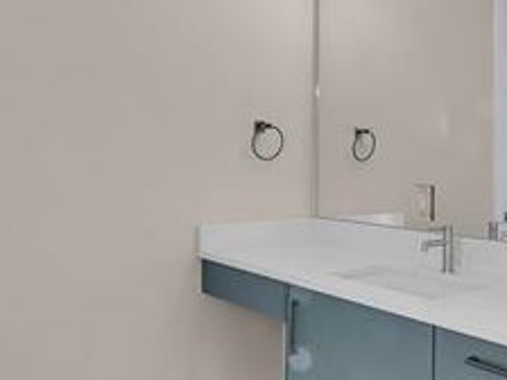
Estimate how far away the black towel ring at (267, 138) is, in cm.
271.9
